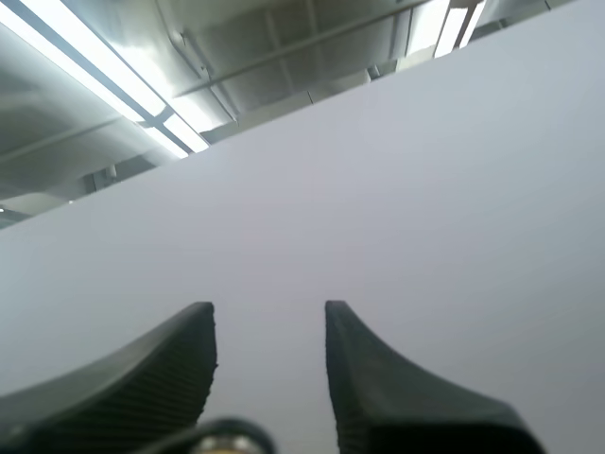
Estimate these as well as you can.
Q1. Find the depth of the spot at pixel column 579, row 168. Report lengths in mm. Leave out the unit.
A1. 416

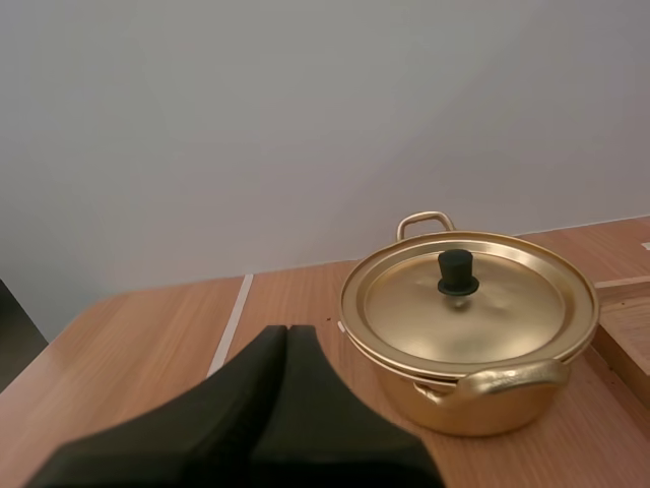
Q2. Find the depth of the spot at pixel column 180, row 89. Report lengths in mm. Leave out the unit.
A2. 405

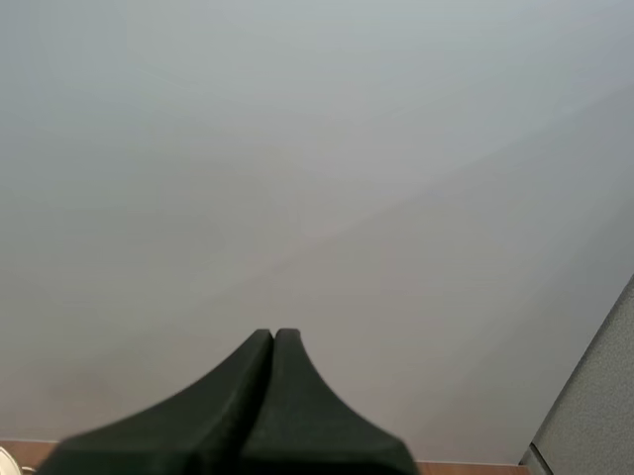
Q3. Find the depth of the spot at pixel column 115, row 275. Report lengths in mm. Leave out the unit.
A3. 412

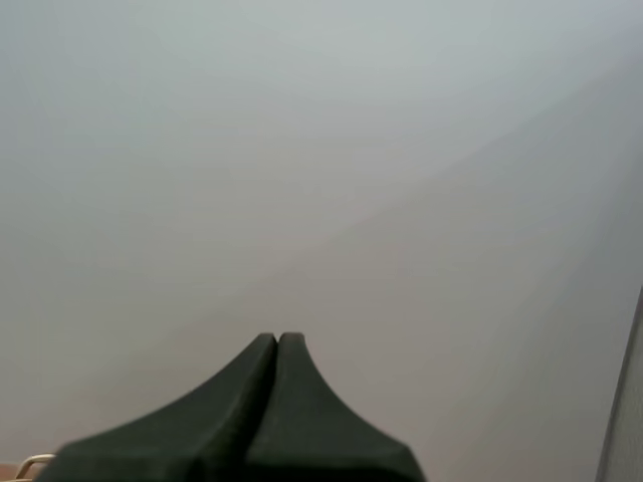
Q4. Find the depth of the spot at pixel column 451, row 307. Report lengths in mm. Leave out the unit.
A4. 475

